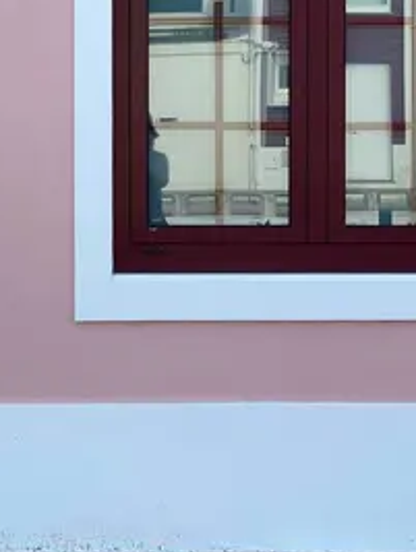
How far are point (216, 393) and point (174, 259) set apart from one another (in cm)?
51

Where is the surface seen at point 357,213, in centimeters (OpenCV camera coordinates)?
(56, -23, 514)

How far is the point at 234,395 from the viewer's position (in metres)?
5.01

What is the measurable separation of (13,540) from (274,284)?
132 centimetres

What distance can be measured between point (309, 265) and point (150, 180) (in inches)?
26.4

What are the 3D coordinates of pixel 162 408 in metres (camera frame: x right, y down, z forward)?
(-0.16, 0.48, 4.99)

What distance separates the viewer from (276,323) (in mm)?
4987

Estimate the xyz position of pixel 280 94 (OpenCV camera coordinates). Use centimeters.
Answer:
(27, -68, 510)

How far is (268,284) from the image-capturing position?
496 centimetres

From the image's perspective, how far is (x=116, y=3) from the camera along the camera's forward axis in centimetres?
496

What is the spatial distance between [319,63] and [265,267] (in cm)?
79

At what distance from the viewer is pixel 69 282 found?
4.95 meters

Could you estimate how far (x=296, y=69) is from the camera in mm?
5065

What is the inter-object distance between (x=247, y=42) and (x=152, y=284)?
3.21 ft

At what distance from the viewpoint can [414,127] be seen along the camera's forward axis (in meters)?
5.15

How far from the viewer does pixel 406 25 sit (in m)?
5.10

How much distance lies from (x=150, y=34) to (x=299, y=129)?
2.16 ft

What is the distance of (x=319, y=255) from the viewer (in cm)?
510
